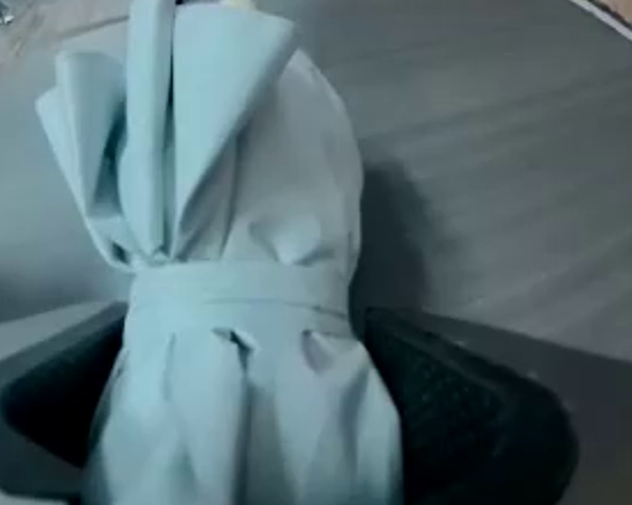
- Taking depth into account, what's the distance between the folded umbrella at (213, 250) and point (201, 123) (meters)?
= 0.036
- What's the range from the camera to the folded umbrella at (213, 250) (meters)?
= 0.096
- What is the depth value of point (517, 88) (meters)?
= 0.214
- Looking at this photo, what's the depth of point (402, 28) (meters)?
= 0.253
